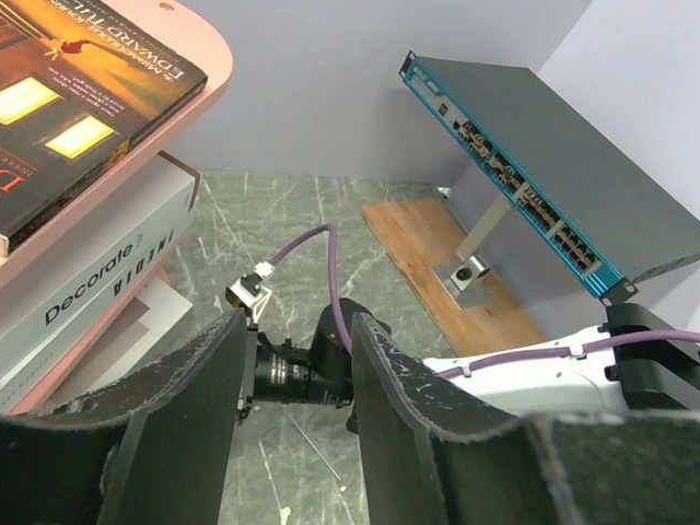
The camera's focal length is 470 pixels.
[request] Need depth of point (x=83, y=322) from the camera. Give it in cm. Leave out the unit.
[reply] 34.0
[request] Can you tell how far point (x=225, y=492) is from the camera (cm)? Leave out the unit.
[reply] 50.8
[request] What is the distance between the camera and point (x=49, y=69) (cm)? Leave out the unit.
[reply] 25.4
[request] Is point (x=409, y=316) less than 43 cm away from where the picture was taken?
[reply] no
